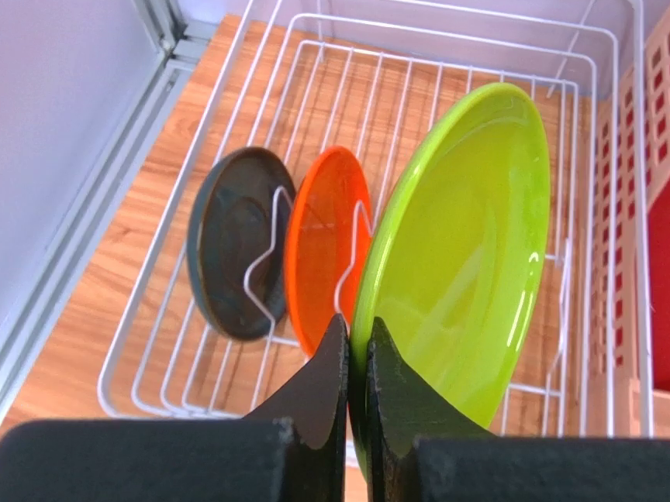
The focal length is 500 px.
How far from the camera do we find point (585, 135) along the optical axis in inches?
18.64

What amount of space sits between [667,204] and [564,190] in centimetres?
13.2

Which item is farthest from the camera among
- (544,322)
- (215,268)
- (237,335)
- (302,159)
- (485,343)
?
(302,159)

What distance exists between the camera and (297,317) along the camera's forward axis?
0.288 m

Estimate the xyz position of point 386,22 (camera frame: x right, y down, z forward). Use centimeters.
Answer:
(5.2, -22.8, 50.5)

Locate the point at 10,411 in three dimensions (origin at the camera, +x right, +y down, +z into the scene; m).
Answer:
(-0.249, 0.124, 0.394)

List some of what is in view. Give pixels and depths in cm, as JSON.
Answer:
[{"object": "lime green plate", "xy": [465, 250], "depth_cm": 19.7}]

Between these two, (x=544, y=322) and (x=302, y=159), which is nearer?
(x=544, y=322)

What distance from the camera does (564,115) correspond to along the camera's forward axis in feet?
1.600

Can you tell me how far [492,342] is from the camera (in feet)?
0.700

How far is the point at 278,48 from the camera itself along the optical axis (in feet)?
1.759

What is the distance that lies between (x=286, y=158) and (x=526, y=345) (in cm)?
27.0

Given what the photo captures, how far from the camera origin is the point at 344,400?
8.5cm

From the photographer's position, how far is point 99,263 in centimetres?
44.3

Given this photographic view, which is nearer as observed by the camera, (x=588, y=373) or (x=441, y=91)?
(x=588, y=373)

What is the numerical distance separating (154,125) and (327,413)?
0.504 m

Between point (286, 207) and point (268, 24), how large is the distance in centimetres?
22.1

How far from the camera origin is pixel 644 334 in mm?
288
